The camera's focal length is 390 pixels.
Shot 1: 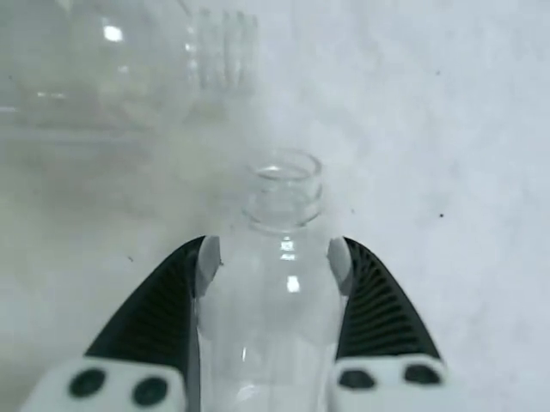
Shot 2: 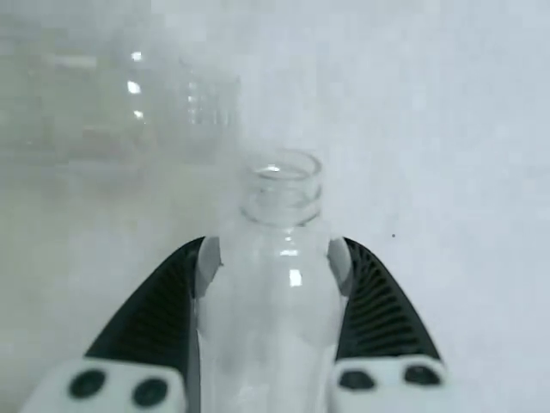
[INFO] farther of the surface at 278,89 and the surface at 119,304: surface at 119,304
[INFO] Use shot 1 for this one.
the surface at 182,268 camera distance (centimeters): 11.5
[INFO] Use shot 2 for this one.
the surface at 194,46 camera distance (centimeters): 13.6
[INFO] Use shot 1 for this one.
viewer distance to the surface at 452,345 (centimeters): 15.0
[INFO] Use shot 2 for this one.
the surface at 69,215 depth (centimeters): 15.3
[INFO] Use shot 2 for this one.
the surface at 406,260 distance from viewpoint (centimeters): 15.7
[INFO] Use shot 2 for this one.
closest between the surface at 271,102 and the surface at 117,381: surface at 117,381
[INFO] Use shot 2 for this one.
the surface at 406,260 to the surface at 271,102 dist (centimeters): 8.2
